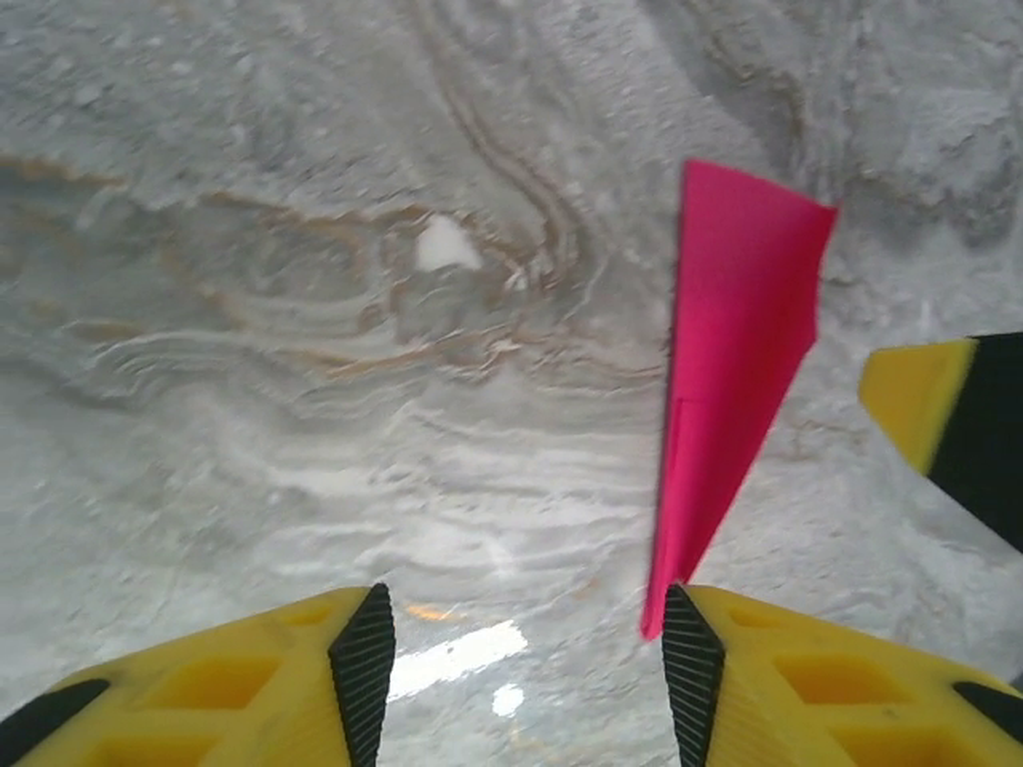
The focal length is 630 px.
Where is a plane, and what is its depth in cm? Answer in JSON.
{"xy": [736, 360], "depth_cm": 26.7}
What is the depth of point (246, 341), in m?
0.17
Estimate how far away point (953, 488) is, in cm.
15.0
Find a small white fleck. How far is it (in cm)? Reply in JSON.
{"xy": [446, 245], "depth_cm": 19.6}
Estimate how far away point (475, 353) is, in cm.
20.1
